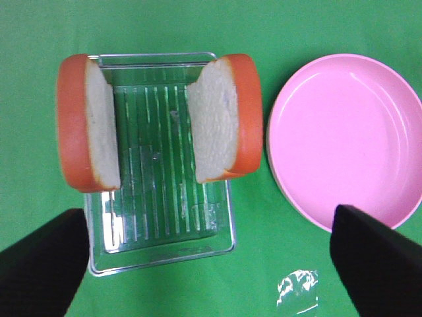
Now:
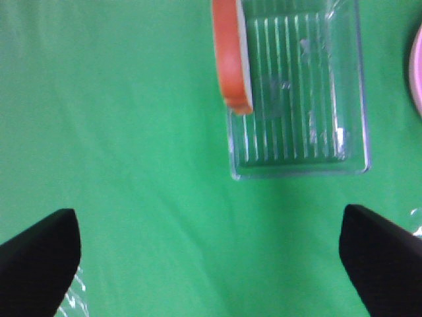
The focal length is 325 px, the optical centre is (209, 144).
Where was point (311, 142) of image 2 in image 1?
[183, 216]
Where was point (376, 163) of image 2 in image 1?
[245, 236]
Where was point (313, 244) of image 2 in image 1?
out of view
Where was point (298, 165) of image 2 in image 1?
[169, 244]
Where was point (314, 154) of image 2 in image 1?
[186, 230]
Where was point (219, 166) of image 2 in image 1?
hidden
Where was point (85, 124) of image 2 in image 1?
out of view
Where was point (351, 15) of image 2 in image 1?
hidden
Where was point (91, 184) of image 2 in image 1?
out of view
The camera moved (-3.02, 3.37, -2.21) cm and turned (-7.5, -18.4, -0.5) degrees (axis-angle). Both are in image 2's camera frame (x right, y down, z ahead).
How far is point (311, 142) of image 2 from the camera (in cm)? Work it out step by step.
Same point in image 1: (183, 216)
Lens distortion: small
Corrected for the turn = (183, 216) rotated by (7.5, 18.4, 0.5) degrees = (288, 174)
Shift in y = 174 - 142 = 32 px
Pixels from centre = 174 - 144 = 30 px
Depth = (focal length * move down - pixels from centre * move ahead) / shift = (325 * 3.37 - 30 * (-2.21)) / 32 = (1095.25 - (-66.3)) / 32 = 1161.55 / 32 = 36.3 cm
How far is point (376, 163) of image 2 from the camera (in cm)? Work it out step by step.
Same point in image 1: (245, 236)
Lens distortion: small
Corrected for the turn = (245, 236) rotated by (7.5, 18.4, 0.5) degrees = (355, 198)
Shift in y = 198 - 163 = 35 px
Pixels from centre = 198 - 144 = 54 px
Depth = (focal length * move down - pixels from centre * move ahead) / shift = (325 * 3.37 - 54 * (-2.21)) / 35 = (1095.25 - (-119.34)) / 35 = 1214.59 / 35 = 34.7 cm
